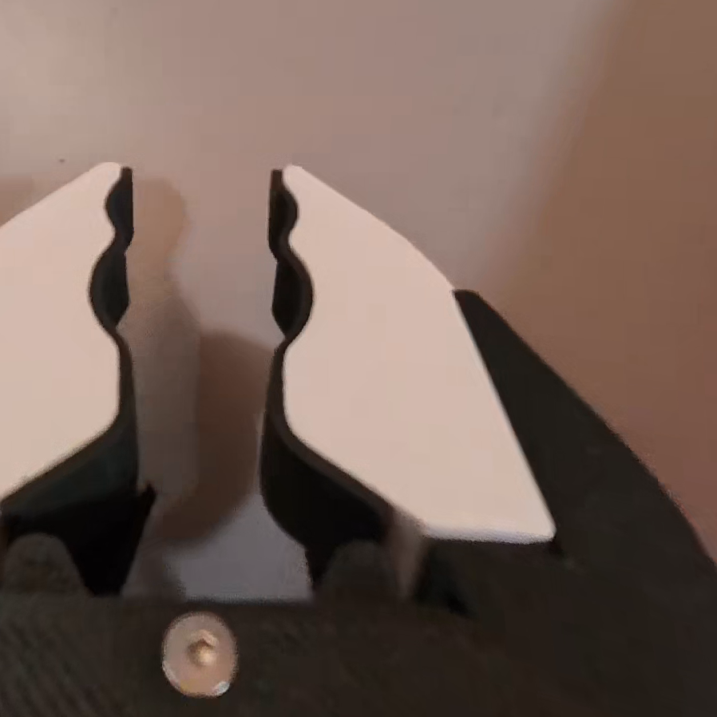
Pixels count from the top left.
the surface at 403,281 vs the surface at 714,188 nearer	surface at 403,281
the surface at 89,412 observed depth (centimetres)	7
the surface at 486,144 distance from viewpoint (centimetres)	18
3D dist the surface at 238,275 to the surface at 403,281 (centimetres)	8
